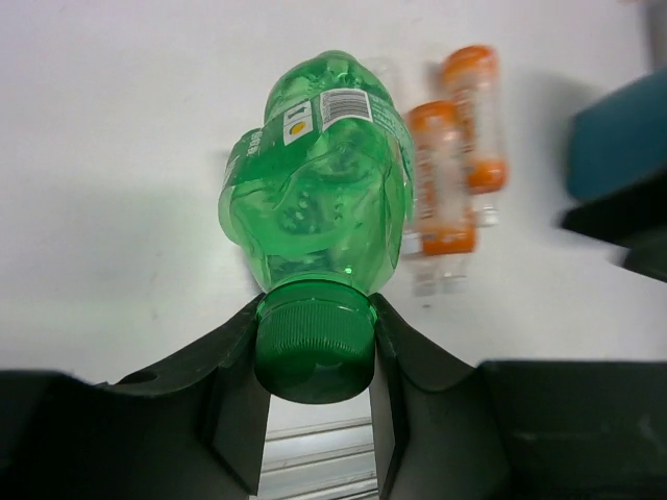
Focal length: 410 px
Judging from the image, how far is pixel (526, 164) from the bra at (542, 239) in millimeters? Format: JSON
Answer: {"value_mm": null}
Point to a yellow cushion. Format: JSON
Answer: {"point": null}
